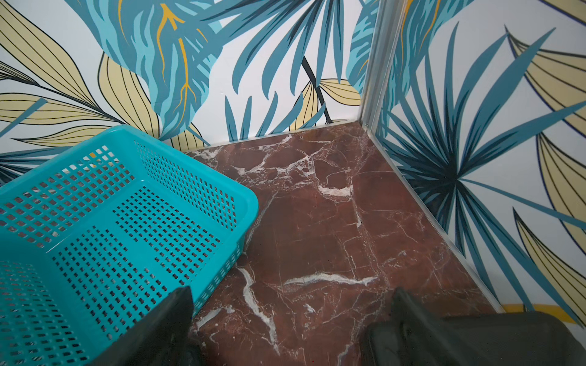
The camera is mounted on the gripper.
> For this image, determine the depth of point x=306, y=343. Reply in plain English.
The depth is 25.0 cm.
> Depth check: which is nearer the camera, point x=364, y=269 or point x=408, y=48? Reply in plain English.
point x=364, y=269
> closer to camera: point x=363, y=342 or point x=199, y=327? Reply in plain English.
Point x=363, y=342, it seems.
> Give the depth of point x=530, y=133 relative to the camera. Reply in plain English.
The camera is 23.1 cm from point x=530, y=133.
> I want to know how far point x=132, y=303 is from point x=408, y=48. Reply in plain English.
approx 60.7 cm
